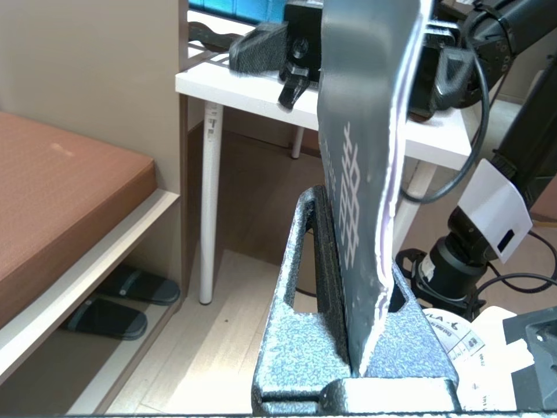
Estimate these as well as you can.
Range to the white table at (x=249, y=93), in inches? It's about 29.3 in away.
Of the two, point (x=109, y=282) and point (x=198, y=78), which one is farther back? The more distant is point (x=109, y=282).
Depth reading at point (x=71, y=247), in inches? Looks like 27.0 in.
